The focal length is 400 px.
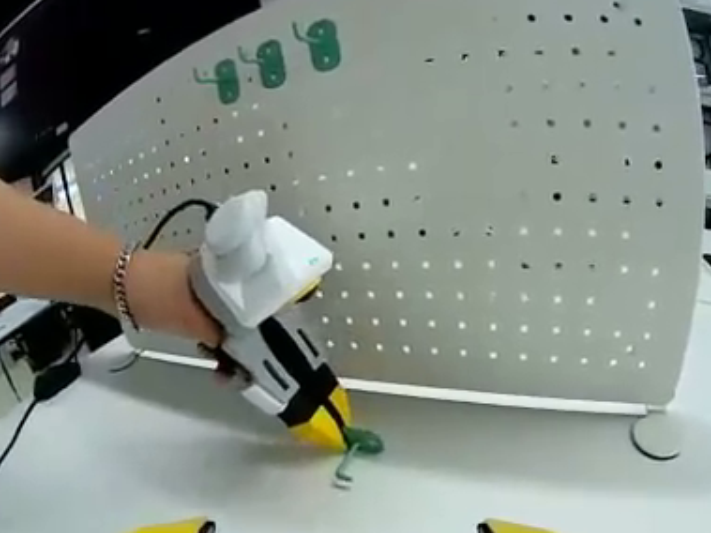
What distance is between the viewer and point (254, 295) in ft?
0.769

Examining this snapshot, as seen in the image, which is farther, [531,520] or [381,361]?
[381,361]

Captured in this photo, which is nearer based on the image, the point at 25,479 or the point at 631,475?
the point at 631,475

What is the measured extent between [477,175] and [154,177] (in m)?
0.347

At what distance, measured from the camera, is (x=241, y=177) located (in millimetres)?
360

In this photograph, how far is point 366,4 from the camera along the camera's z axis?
0.849ft

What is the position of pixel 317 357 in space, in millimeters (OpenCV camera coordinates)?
(-30, 72, 309)

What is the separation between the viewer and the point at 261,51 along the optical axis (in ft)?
1.003

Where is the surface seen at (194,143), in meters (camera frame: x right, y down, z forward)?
(-0.161, -0.132, 0.371)

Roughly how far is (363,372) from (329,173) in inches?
7.47

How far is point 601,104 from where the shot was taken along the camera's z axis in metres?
0.217

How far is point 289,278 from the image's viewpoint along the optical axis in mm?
235

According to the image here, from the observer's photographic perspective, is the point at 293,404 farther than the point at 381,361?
No

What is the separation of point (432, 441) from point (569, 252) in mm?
181

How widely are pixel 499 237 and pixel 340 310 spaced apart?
15.9 centimetres

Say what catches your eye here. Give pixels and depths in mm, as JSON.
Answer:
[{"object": "white pegboard", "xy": [468, 179], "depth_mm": 277}, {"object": "green hook", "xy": [351, 453], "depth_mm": 290}]

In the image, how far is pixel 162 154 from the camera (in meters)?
0.395

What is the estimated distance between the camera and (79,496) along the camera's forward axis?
261 mm
